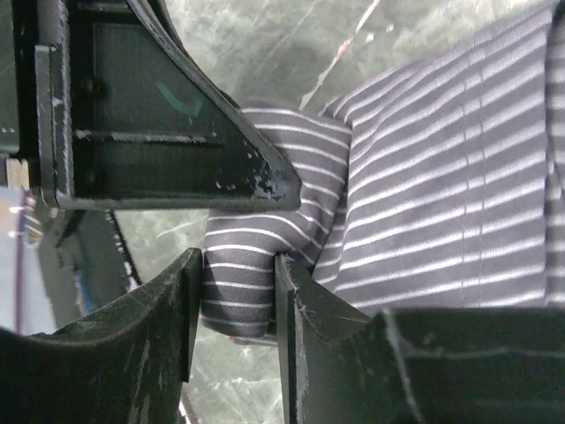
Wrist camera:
Of the spot at x=312, y=63 and the spot at x=236, y=136, the shallower in depth is the spot at x=236, y=136.
Measured point to point, the spot at x=133, y=189 and the spot at x=435, y=213 are 10.1 cm apart.
The range from the camera to the spot at x=435, y=213 is 12.8 cm.
